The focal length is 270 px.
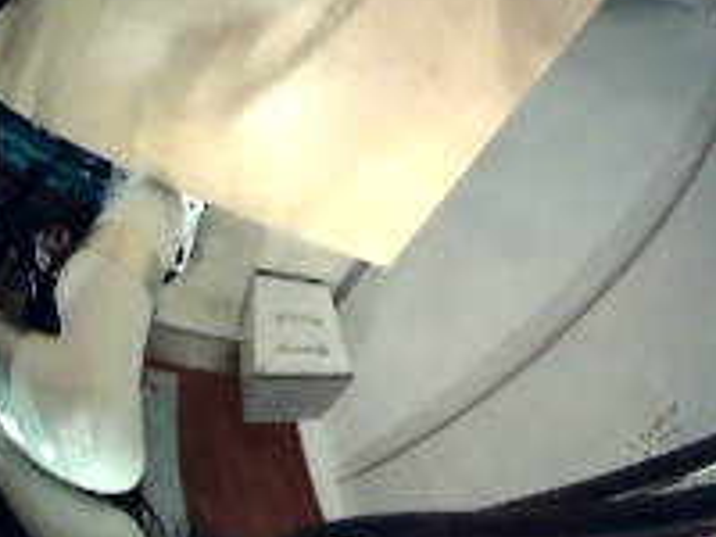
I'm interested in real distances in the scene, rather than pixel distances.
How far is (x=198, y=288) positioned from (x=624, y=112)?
5.894 ft

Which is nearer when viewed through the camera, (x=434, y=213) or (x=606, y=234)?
(x=606, y=234)

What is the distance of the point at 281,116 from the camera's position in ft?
0.820

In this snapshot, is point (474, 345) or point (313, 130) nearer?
point (313, 130)

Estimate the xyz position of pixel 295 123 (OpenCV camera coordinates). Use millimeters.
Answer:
(-71, -148, 258)

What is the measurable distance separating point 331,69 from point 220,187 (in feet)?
0.576

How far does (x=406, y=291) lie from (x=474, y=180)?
47.9 centimetres

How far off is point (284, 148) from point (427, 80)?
17.7 cm

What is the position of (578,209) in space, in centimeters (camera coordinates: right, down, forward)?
(56.1, -14.2, 53.1)

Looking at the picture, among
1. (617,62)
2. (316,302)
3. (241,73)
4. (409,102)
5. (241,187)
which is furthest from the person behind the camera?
(316,302)

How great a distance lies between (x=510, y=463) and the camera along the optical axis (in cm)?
56.2

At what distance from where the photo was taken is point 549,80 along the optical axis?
0.601 meters

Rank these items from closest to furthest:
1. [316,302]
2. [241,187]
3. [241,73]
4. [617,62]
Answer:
1. [241,73]
2. [241,187]
3. [617,62]
4. [316,302]

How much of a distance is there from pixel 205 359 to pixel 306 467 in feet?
2.693

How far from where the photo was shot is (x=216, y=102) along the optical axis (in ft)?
0.737

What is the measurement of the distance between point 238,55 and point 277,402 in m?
1.189

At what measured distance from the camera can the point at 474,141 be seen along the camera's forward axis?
1.021 ft

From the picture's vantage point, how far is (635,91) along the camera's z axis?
1.228 ft

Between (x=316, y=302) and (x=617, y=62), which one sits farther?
(x=316, y=302)

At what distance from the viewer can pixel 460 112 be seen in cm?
28.0

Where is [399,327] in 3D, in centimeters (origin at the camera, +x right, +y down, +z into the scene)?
(15.0, 22.5, 100.5)

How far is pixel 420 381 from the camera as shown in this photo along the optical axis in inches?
34.64

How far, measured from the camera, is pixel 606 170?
467 millimetres
